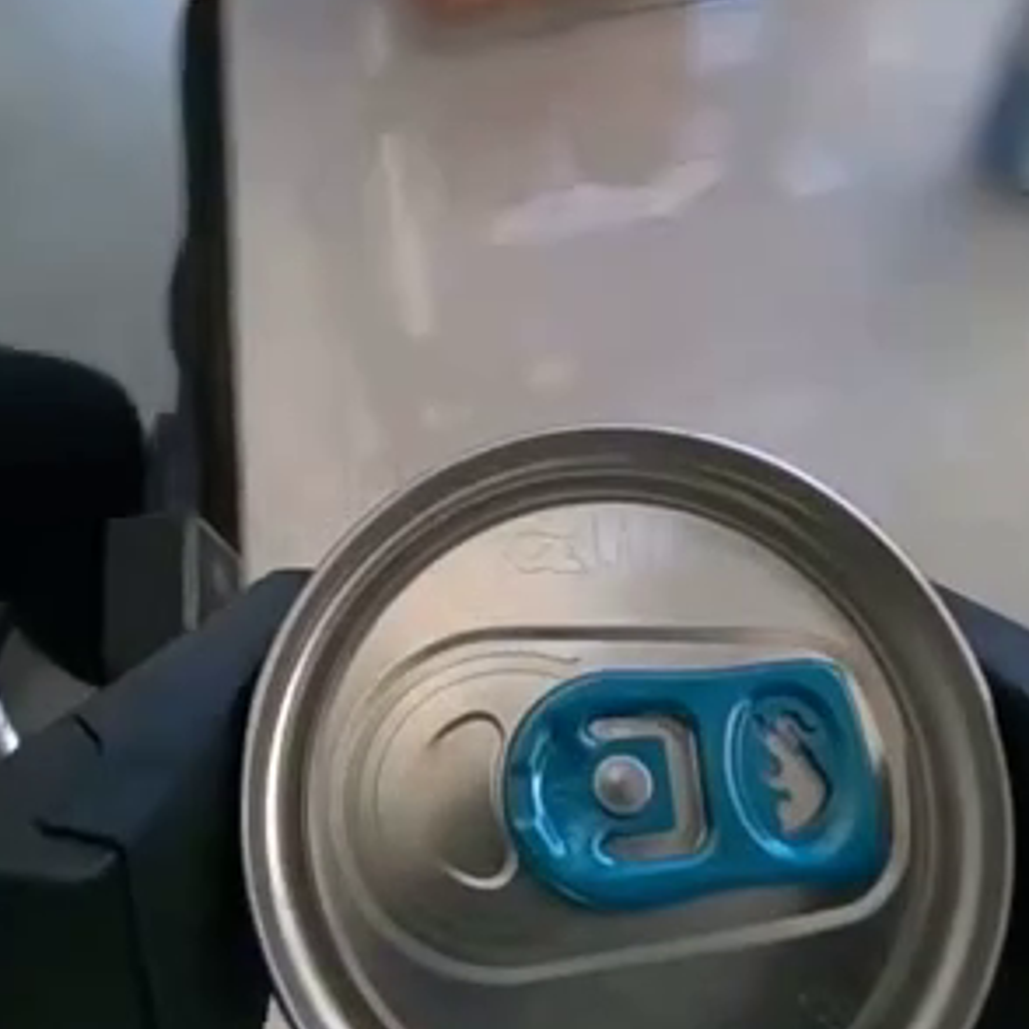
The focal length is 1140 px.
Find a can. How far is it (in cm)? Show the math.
Location: (628, 817)
Edges: (250, 738), (995, 738)
Span in the image = 995 - 250 = 745 px
Physical span ≈ 5.0 cm
Depth = focal length · physical span / span in the image = 1140 · 5.0 / 745 = 7.7 cm
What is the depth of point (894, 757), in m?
0.08
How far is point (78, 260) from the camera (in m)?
1.62
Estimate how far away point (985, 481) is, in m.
0.36
